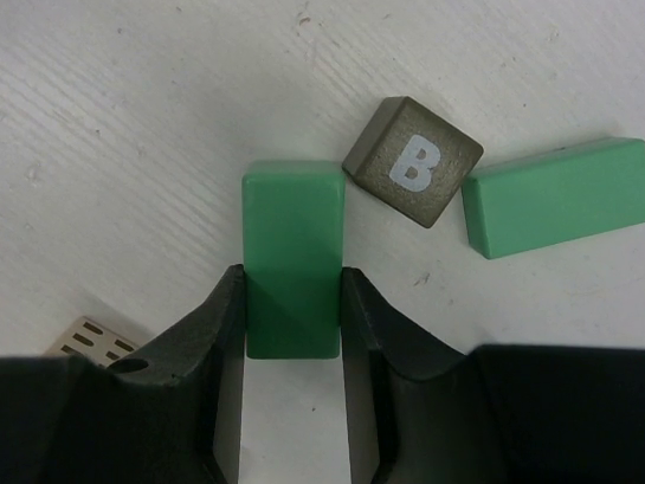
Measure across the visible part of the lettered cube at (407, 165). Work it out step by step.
True size ≈ 2.9 cm
Edges: (384, 201), (439, 117)
Size in pixels = √((439 − 384)² + (201 − 117)²) = 100 px
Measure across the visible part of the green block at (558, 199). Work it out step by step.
True size ≈ 3.0 cm
Edges: (548, 152), (568, 239)
Size in pixels = √((568 − 548)² + (239 − 152)²) = 89 px
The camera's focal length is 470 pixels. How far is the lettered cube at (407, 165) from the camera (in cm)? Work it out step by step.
Depth = focal length × true size ÷ size in pixels = 470 × 2.9 ÷ 100 = 13.6 cm
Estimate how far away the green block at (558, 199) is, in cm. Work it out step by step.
Depth = focal length × true size ÷ size in pixels = 470 × 3.0 ÷ 89 = 15.8 cm
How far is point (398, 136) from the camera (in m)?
0.134
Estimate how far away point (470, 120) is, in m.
0.162
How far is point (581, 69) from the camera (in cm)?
15.9
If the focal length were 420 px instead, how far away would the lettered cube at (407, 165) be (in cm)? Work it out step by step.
Depth = focal length × true size ÷ size in pixels = 420 × 2.9 ÷ 100 = 12.2 cm
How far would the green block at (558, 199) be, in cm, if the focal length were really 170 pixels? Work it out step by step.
Depth = focal length × true size ÷ size in pixels = 170 × 3.0 ÷ 89 = 5.7 cm
